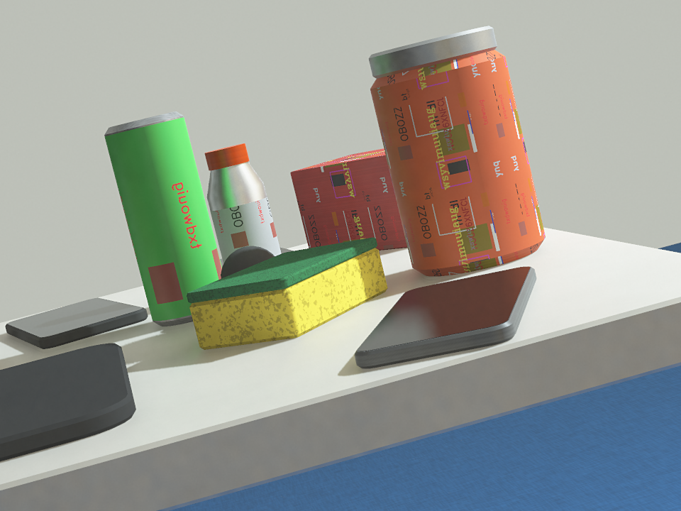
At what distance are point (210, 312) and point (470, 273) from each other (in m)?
0.159

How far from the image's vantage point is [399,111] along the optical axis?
825 mm

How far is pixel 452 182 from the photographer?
0.819 metres

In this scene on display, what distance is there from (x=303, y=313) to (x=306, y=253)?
0.272ft

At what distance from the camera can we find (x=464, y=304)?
2.229ft

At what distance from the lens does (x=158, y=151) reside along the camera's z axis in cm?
89.0

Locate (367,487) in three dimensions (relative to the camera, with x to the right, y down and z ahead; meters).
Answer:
(0.066, 0.562, 3.385)

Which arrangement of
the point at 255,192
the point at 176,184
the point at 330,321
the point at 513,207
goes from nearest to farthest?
1. the point at 330,321
2. the point at 513,207
3. the point at 176,184
4. the point at 255,192

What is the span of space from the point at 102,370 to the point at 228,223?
0.271 meters

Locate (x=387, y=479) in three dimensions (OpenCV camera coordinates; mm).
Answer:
(115, 547, 3416)

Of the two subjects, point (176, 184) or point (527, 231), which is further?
point (176, 184)

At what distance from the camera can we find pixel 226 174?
3.247ft

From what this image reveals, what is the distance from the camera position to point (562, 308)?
65.6 centimetres

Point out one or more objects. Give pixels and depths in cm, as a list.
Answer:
- bottle (238,202): 98.7 cm
- sponge (286,294): 74.6 cm

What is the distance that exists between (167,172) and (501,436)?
9.033 feet

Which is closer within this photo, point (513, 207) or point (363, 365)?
point (363, 365)

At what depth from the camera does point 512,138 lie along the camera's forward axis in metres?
0.831

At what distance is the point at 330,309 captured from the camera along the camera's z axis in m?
0.778
